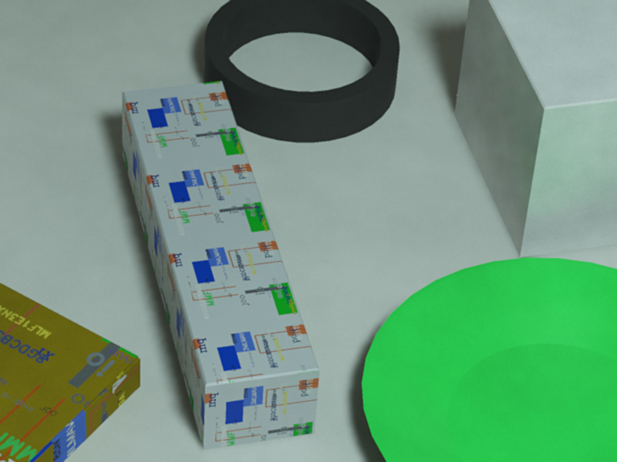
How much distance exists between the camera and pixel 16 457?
83.3cm

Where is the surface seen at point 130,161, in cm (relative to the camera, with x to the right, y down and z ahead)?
(-8.0, -3.1, 96.9)

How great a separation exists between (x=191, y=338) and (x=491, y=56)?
8.01 inches

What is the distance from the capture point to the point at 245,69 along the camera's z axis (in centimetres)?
104.6

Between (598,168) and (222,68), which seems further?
(222,68)

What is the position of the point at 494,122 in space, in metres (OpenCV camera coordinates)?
(0.084, -0.049, 0.967)

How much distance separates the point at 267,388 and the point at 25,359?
10.2 centimetres

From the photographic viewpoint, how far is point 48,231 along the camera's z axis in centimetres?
95.4

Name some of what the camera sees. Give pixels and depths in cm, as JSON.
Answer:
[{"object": "box", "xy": [218, 267], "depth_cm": 88.7}]

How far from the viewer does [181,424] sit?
0.874 metres

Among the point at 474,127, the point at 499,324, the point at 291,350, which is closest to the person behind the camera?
the point at 291,350

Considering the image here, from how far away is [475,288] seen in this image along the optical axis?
0.917m

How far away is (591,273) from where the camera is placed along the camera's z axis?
92.4 cm

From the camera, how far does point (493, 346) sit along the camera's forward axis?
90.8cm

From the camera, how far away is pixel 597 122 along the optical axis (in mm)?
911

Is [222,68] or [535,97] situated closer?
[535,97]

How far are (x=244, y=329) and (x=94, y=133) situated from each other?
0.182 meters

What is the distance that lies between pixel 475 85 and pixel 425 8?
114 millimetres
